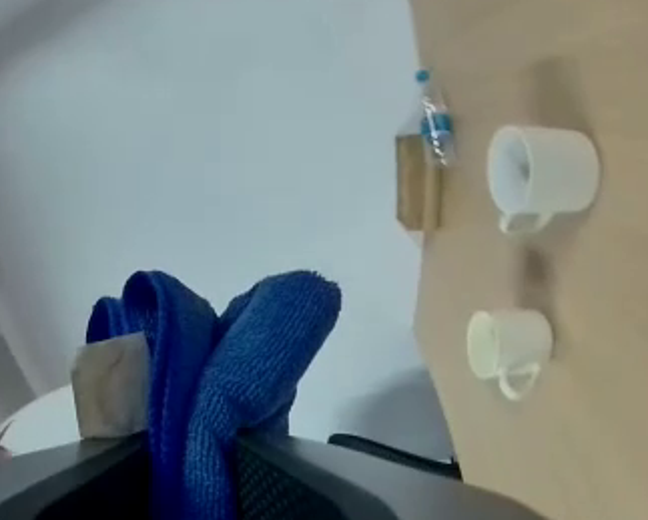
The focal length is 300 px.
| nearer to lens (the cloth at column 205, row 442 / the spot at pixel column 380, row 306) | The cloth at column 205, row 442. |
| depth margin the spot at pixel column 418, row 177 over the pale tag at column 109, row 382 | 68.8 cm. |
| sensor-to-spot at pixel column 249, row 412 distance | 9.1 cm. |
